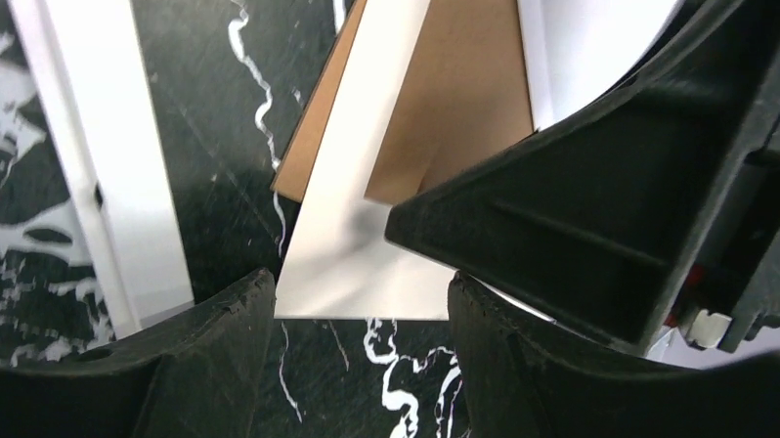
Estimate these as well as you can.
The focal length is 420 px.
**The distance from the gripper fingertips to the white strip at (x=81, y=47) is what?**
approximately 4.0 inches

